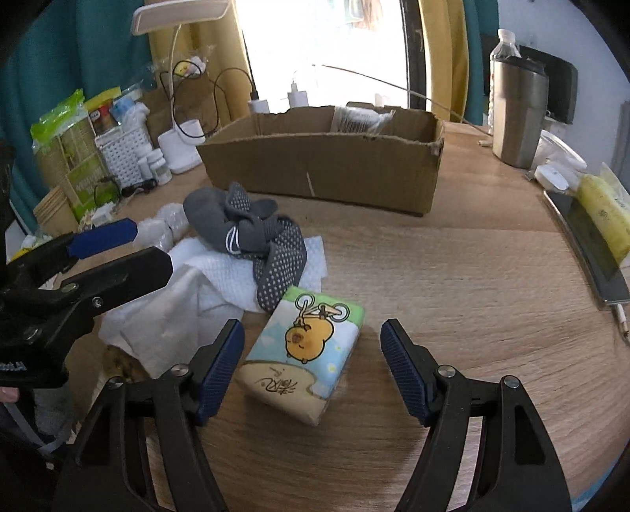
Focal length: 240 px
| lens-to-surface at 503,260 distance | 146mm |
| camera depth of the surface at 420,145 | 145mm |
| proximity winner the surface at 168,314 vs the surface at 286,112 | The surface at 168,314 |
